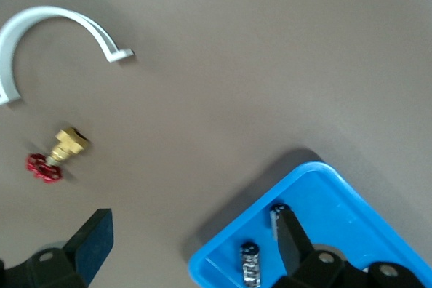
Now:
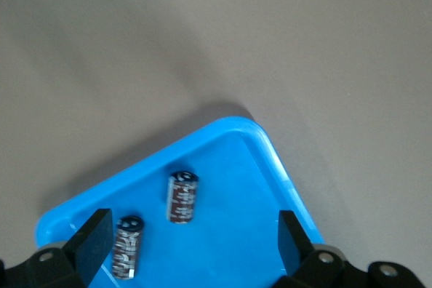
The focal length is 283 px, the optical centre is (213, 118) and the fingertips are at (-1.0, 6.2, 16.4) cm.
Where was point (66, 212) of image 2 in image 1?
[205, 253]
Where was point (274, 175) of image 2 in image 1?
[351, 199]
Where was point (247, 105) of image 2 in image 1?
[312, 148]
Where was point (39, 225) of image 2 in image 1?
[189, 266]
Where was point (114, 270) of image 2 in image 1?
[246, 282]
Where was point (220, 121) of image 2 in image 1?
[300, 167]
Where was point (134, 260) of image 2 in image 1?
[259, 274]
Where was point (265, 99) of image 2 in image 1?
[325, 141]
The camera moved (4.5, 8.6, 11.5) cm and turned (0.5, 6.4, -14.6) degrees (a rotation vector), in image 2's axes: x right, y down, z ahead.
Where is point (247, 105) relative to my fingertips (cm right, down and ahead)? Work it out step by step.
Match in image 1: (312, 148)
Lens distortion: small
With the camera's turn undone = (312, 148) rotated by (-0.5, -6.4, 14.6) degrees = (268, 169)
Parallax in y = 169 − 105 = 64 px
Pixels from centre = 169 − 118 = 51 px
Depth = (focal length × move down − pixels from centre × move ahead) ÷ parallax = (283 × 8.6 − 51 × 11.5) ÷ 64 = (2433.8 − 586.5) ÷ 64 = 1847.3 ÷ 64 = 28.9 cm
Right of the camera = (x − centre x) × depth ÷ focal length = (247 − 213) × 28.9 ÷ 283 = 3.5 cm
Down from the camera = (y − centre y) × depth ÷ focal length = (105 − 118) × 28.9 ÷ 283 = -1.3 cm
From the fingertips = (right, down, depth) − fingertips = (3.5, -1.3, 28.9) − (-1.0, 6.2, 16.4) = (4.5, -7.5, 12.5) cm
Between the fingers? no
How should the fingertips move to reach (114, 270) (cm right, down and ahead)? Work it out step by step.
Match in image 1: (246, 282)
Lens distortion: small
With the camera's turn undone = (246, 282) rotated by (-0.5, -6.4, 14.6) degrees = (172, 285)
Parallax in x = 172 − 114 = 58 px
Pixels from centre = 172 − 213 = -41 px
Depth = (focal length × move right − pixels from centre × move ahead) ÷ parallax = (283 × 4.5 − (-41) × 11.5) ÷ 58 = (1273.5 − (-471.5)) ÷ 58 = 1745 ÷ 58 = 30.1 cm
Right of the camera = (x − centre x) × depth ÷ focal length = (114 − 213) × 30.1 ÷ 283 = -10.5 cm
Down from the camera = (y − centre y) × depth ÷ focal length = (270 − 118) × 30.1 ÷ 283 = 16.2 cm
From the fingertips = (right, down, depth) − fingertips = (-10.5, 16.2, 30.1) − (-1.0, 6.2, 16.4) = (-9.5, 10.0, 13.7) cm
Between the fingers? no
